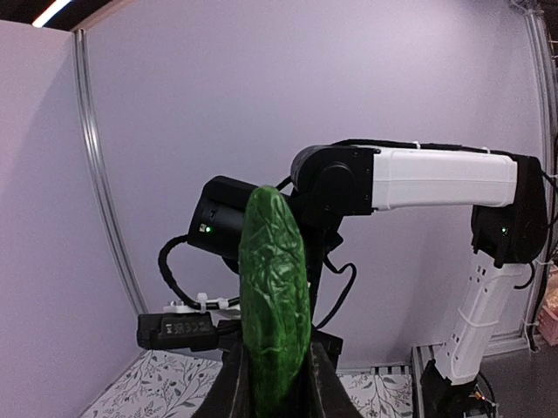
Relative to the camera, the spot at pixel (398,236) sits at a depth of 536 millimetres.
The distance between the lens and the spot at pixel (27,303) is 456 millimetres.
Between the spot at pixel (254,237) and the spot at pixel (357,163), the one that lies farther from the camera is the spot at pixel (357,163).
The z-distance from the camera to the spot at pixel (397,376) is 522 millimetres.
From the viewpoint of this photo, the spot at pixel (305,152) is 254 millimetres away.
Relative to the camera, the spot at pixel (102,405) sits at a depth of 520 millimetres.
The actual distance between the spot at pixel (357,163) and the spot at pixel (397,376) is close to 527 millimetres.
